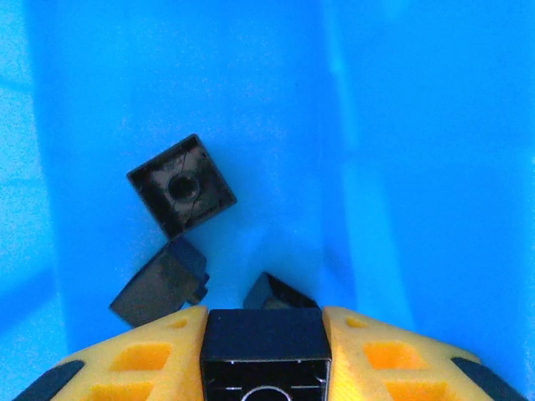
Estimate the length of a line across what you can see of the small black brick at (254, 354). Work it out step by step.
Physical size ≈ 3.0 cm
Edge pixels: (201, 354), (331, 354)
Apparent size = 331 - 201 = 130 px
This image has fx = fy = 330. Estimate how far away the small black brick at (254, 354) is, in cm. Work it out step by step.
Depth = focal length × physical size / apparent size = 330 × 3.0 / 130 = 7.6 cm
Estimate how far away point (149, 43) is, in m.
0.143
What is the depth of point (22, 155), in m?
0.142
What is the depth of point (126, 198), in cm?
14.9
